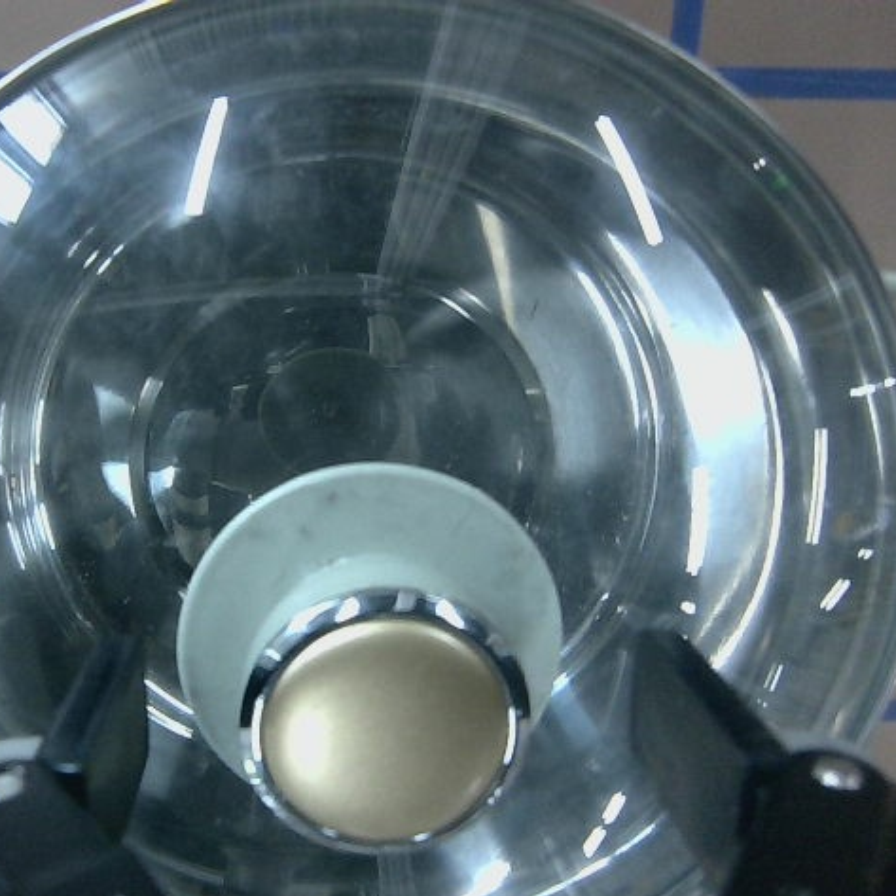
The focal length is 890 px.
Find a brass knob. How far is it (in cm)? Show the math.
Pixel: (396, 728)
Edge pixels: (301, 815), (474, 642)
Size in pixels = sqrt((474 - 301)**2 + (815 - 642)**2) = 245 px
Real size ~ 3.9 cm
Depth = focal length * real size / size in pixels = 890 * 3.9 / 245 = 14.2 cm
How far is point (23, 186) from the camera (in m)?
0.19
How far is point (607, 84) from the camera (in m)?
0.18
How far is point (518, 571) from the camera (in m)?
0.16
